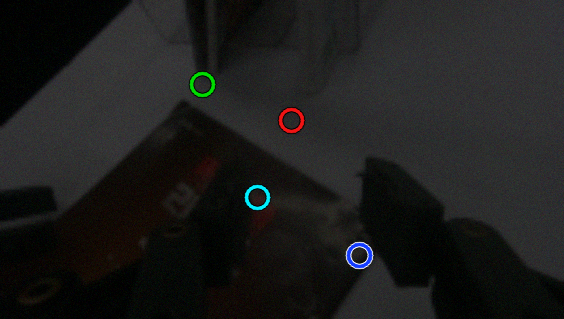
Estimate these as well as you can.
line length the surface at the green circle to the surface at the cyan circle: 14.8 cm
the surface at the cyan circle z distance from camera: 19.9 cm
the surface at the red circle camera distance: 23.3 cm
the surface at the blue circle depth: 16.3 cm
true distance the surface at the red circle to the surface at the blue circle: 11.6 cm
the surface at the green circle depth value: 28.8 cm
